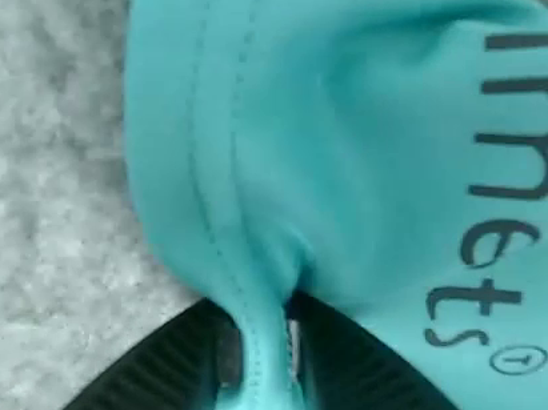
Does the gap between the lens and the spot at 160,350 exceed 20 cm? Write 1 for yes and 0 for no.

0

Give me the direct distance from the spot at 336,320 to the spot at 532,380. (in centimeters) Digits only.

5.2

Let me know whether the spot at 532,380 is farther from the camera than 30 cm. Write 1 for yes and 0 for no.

0

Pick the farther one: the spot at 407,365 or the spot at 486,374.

spot at 486,374

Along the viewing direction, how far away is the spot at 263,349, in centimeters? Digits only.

12.5

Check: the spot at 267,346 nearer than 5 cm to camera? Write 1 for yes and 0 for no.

0

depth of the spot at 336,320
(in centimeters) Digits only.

12.0

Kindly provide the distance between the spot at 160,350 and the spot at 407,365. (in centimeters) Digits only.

4.3

